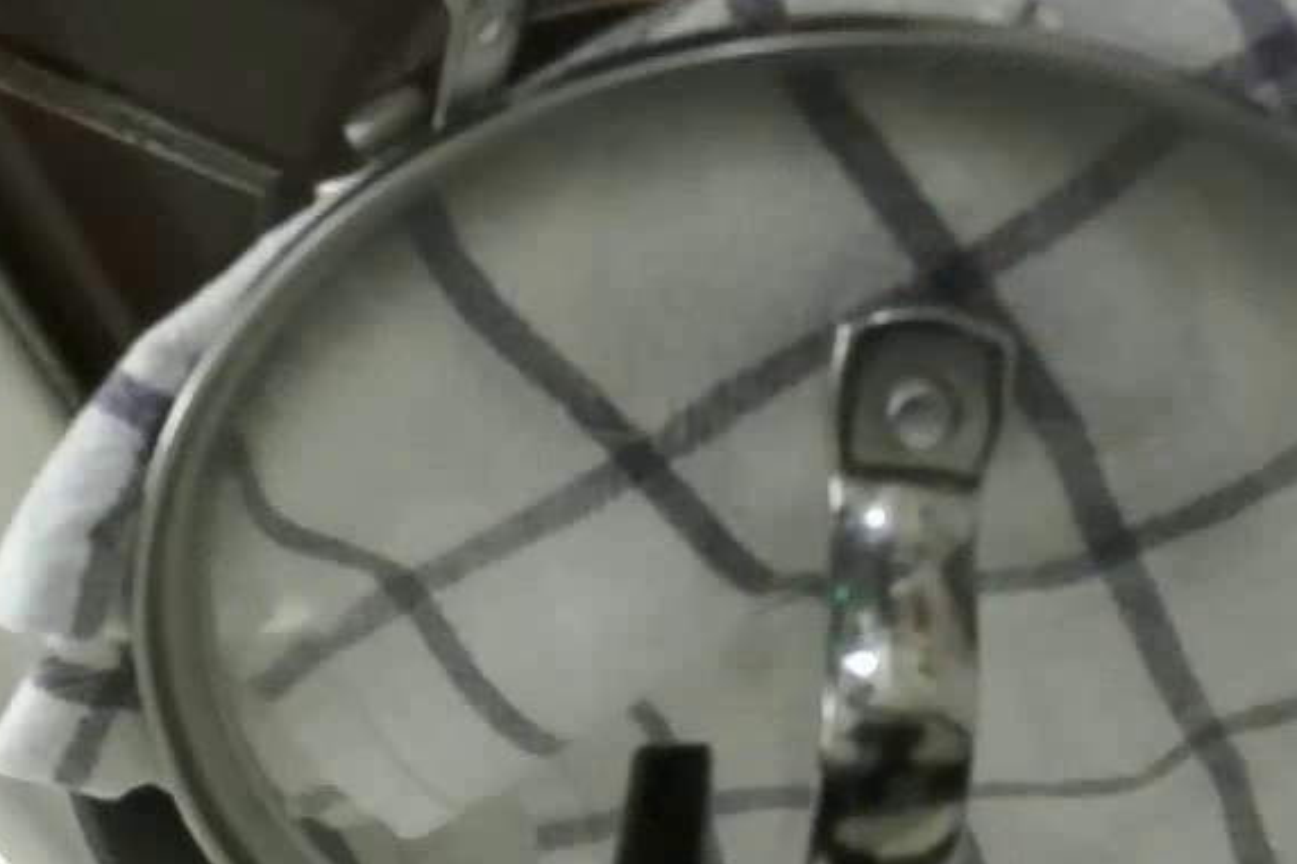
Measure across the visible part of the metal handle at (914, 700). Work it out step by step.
Actual span ~ 1.6 cm
Endpoints: (821, 693), (977, 705)
Span in pixels = sqrt((977 - 821)**2 + (705 - 693)**2) = 156 px
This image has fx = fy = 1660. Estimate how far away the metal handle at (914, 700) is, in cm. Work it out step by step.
Depth = focal length * actual span / span in pixels = 1660 * 1.6 / 156 = 17.0 cm
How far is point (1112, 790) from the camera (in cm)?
20.5
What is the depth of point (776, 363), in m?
0.171
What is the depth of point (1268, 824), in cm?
20.9
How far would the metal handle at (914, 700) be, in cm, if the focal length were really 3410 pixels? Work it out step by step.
Depth = focal length * actual span / span in pixels = 3410 * 1.6 / 156 = 35.0 cm
